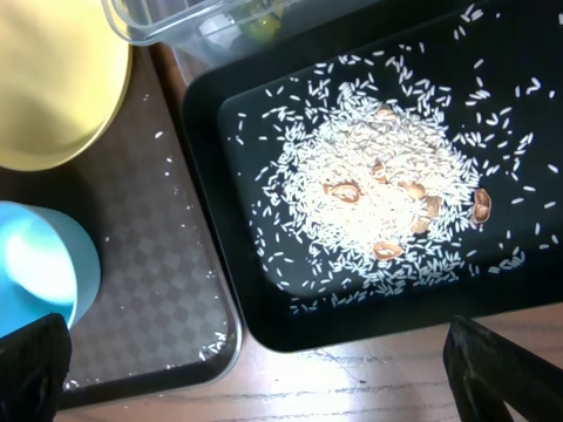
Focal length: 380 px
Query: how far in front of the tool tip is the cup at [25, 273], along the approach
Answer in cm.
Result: 20.9 centimeters
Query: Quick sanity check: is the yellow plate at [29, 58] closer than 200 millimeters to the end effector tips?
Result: No
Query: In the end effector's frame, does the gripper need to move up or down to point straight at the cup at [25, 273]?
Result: Down
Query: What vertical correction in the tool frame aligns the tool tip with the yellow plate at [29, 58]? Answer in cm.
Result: Up 5.6 centimeters
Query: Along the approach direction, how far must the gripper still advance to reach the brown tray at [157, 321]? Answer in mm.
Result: 172 millimeters
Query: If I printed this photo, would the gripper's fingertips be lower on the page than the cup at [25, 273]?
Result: Yes
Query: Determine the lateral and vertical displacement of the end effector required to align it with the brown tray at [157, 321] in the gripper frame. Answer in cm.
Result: Left 7.8 centimeters, then down 14.1 centimeters
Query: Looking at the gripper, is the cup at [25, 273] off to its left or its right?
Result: Left
